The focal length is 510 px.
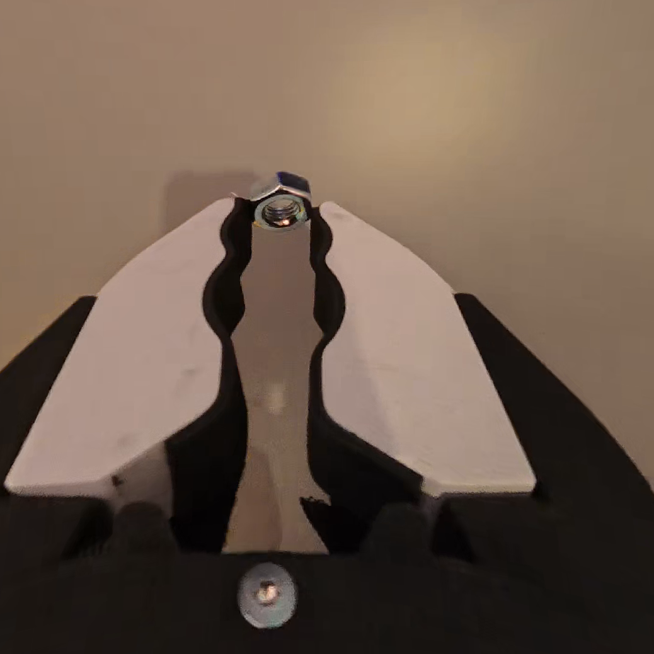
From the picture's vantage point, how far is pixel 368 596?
0.183 feet

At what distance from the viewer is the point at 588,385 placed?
0.257m

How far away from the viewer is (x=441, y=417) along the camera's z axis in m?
0.077

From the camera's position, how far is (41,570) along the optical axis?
0.058 metres

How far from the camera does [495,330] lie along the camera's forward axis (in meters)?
0.091

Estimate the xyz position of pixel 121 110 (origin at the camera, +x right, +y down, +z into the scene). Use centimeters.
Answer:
(-9.4, -9.9, 20.9)

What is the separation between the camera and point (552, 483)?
0.231ft

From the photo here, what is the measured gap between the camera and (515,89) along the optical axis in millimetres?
211

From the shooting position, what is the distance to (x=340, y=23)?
0.200 m

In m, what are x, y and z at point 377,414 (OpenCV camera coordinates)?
(0.007, 0.011, 0.076)

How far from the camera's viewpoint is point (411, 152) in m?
0.219
